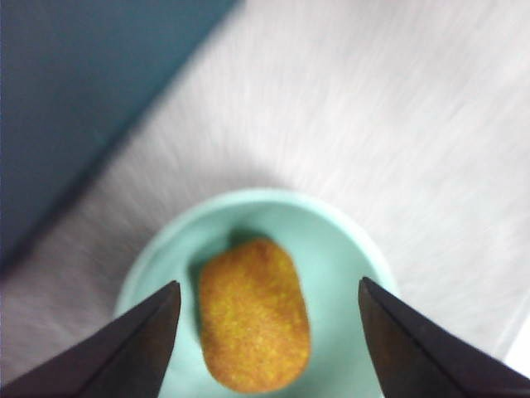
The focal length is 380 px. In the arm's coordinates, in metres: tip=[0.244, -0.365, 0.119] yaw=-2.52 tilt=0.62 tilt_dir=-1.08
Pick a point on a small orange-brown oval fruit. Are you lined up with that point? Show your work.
Small orange-brown oval fruit: at (254, 315)
Spot straight below the gripper: (263, 291)
Error right in the image ≈ -0.004 m
Error up in the image ≈ -0.011 m
Image right, in the arm's axes = (cos(yaw), sin(yaw)) = (cos(-2.52), sin(-2.52)) = (-0.813, -0.582)
Image up, in the arm's axes = (-sin(yaw), cos(yaw)) = (0.582, -0.813)
Move = error right × image right + error up × image up = -0.004 × (-0.813, -0.582) + (-0.011) × (0.582, -0.813) = (-0.003, 0.011) m
New position = tip + move = (0.244, -0.365) + (-0.003, 0.011) = (0.241, -0.354) m
Length of the move = √((-0.003)² + 0.011²) = 0.011 m
Lined up (within 0.02 m)? 0.011 < 0.02, so yes
